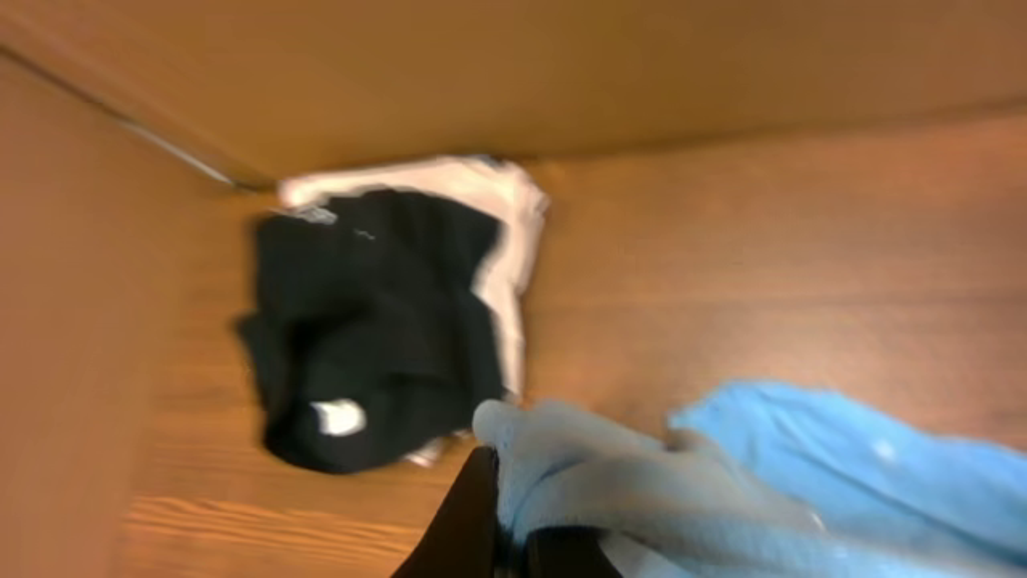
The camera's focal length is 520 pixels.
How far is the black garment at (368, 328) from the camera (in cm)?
41.6
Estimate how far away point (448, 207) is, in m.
0.459
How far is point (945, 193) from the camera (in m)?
0.438
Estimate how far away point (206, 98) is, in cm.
50.4
